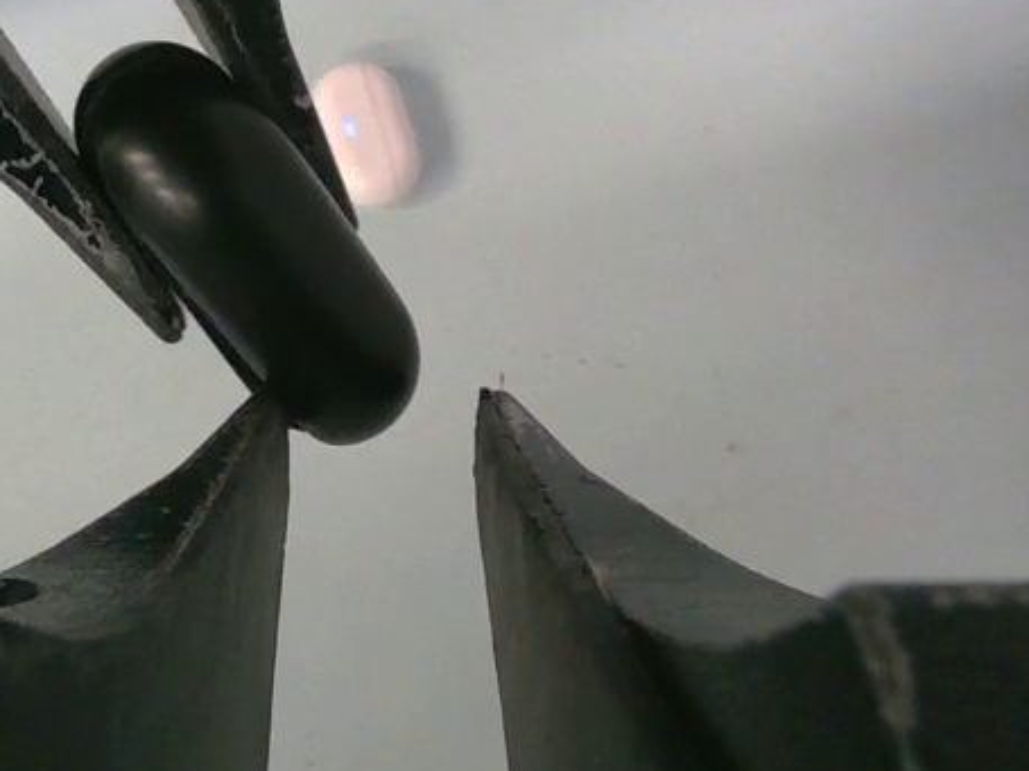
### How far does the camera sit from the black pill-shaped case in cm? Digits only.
12.7

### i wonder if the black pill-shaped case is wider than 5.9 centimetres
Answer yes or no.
no

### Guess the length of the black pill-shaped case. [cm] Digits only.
6.4

